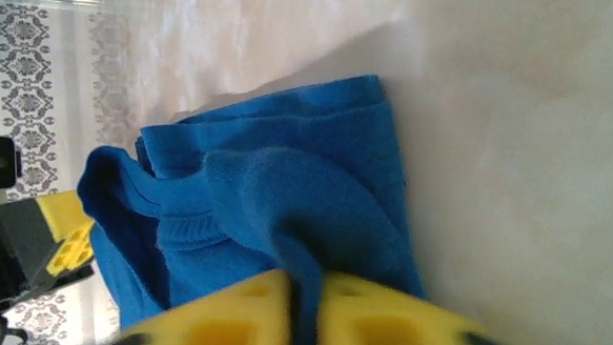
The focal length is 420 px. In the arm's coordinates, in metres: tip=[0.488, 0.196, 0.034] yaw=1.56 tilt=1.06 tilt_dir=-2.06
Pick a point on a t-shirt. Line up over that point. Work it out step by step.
T-shirt: pixel (281, 182)
Going straight down, the gripper lands at: (368, 273)
Error right in the image ≈ -0.001 m
Error up in the image ≈ 0.024 m
Image right, in the arm's axes = (cos(yaw), sin(yaw)) = (cos(1.56), sin(1.56)) = (0.011, 1.000)
Image up, in the arm's axes = (-sin(yaw), cos(yaw)) = (-1.000, 0.011)
Move = error right · image right + error up · image up = -0.001 · (0.011, 1.000) + 0.024 · (-1.000, 0.011) = (-0.024, -0.001) m
Goal = tip + move = (0.488, 0.196) + (-0.024, -0.001) = (0.464, 0.195) m
Length of the move = √((-0.024)² + (-0.001)²) = 0.024 m
Lined up already (within 0.02 m)? 0.024 ≥ 0.02, so no
